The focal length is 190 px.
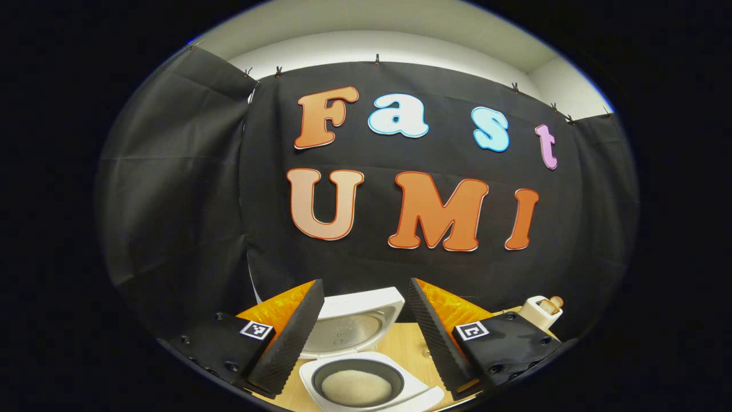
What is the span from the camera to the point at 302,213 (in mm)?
720

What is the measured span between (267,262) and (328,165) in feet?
2.04

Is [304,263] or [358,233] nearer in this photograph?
[358,233]

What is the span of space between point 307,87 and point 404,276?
1.04m

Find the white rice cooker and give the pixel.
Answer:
(423, 397)

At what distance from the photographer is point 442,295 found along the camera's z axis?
0.11 m

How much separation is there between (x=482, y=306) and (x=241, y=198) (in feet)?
4.28

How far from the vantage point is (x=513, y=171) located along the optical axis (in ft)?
1.83

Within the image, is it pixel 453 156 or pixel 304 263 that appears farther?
pixel 304 263

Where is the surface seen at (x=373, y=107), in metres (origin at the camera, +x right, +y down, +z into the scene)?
(0.030, -0.456, 0.623)

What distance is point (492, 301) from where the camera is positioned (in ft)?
2.00

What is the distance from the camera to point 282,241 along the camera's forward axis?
78.1cm

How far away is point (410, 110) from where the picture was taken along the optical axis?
603mm

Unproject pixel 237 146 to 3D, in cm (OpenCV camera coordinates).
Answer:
(-61.2, -33.7, 66.5)

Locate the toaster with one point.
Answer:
(540, 309)

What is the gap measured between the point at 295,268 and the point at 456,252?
69.0 centimetres

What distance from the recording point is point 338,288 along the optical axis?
2.364 ft

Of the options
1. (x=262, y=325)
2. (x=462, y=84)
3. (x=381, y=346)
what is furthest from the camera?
(x=462, y=84)

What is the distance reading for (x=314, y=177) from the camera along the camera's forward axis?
0.68m
